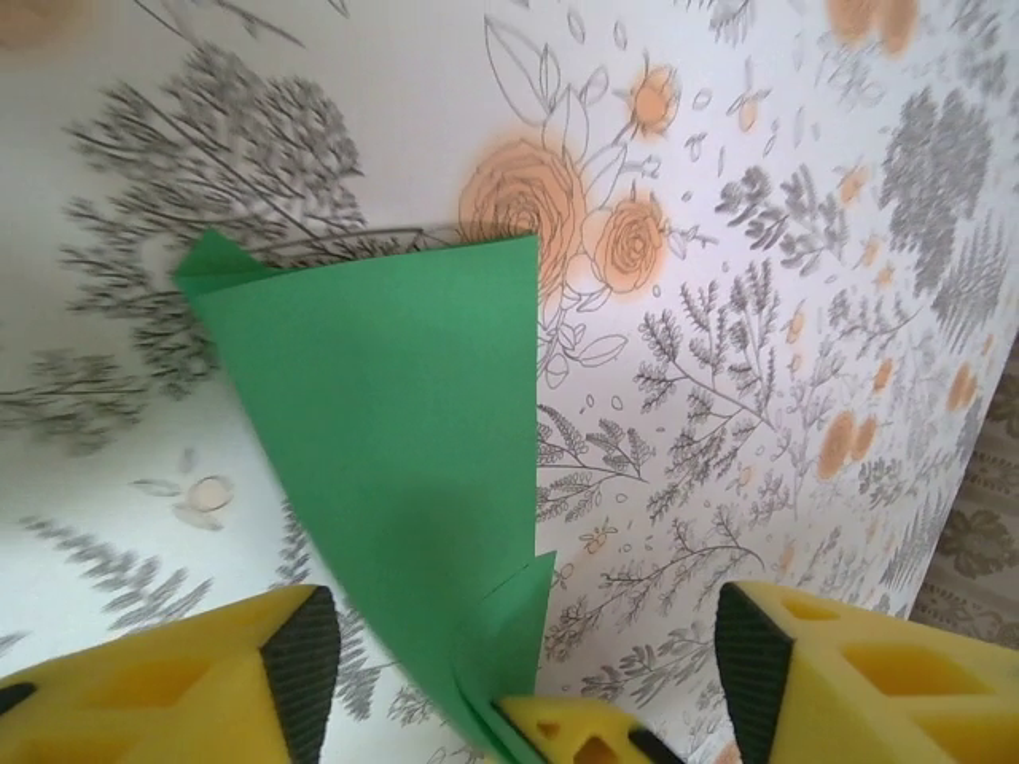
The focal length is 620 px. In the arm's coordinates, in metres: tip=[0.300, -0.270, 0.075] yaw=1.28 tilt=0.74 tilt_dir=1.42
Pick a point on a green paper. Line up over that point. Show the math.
Green paper: pixel (384, 373)
Where the gripper would land: (344, 473)
Offset right in the image ~ 0.010 m
Offset up in the image ~ 0.021 m
Image right, in the arm's axes = (cos(yaw), sin(yaw)) = (cos(1.28), sin(1.28)) = (0.287, 0.958)
Image up, in the arm's axes = (-sin(yaw), cos(yaw)) = (-0.958, 0.287)
Move = offset right * image right + offset up * image up = 0.010 * (0.287, 0.958) + 0.021 * (-0.958, 0.287) = (-0.017, 0.016) m
New position = tip + move = (0.300, -0.270) + (-0.017, 0.016) = (0.283, -0.254) m
Distance to move = sqrt((-0.017)**2 + 0.016**2) = 0.023 m
Already lined up (within 0.02 m)? 0.023 >= 0.02, so no
